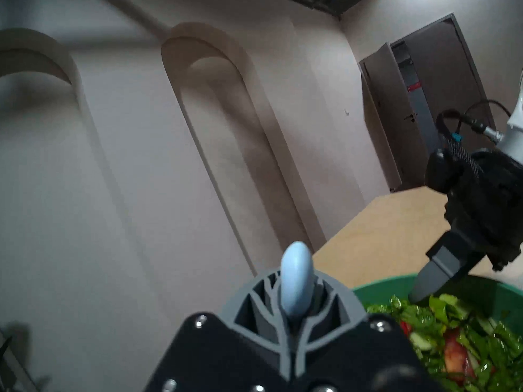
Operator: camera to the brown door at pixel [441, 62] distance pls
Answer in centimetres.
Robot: 344.6 cm
